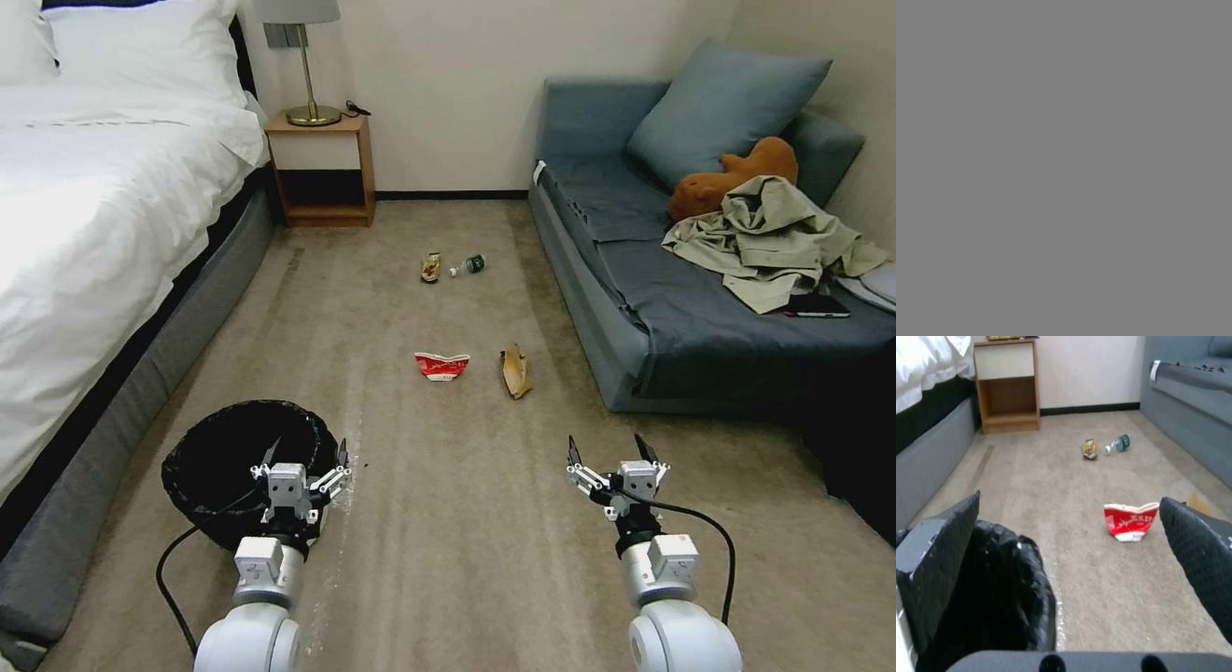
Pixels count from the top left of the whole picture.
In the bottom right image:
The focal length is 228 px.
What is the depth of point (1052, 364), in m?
1.740
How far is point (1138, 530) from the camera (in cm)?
70.2
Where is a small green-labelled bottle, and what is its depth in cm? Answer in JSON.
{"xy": [1119, 444], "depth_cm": 121.7}
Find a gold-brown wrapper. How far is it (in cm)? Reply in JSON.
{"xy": [1089, 449], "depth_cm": 125.1}
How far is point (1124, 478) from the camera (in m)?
1.014
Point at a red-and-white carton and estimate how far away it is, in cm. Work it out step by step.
Pixel: (1129, 521)
Endpoints: (1106, 523), (1153, 521)
Span in the image = sqrt((1153 - 1106)^2 + (523 - 521)^2) = 47 px
Real span: about 14.7 cm
Depth = focal length * real span / span in the image = 228 * 14.7 / 47 = 71.3 cm
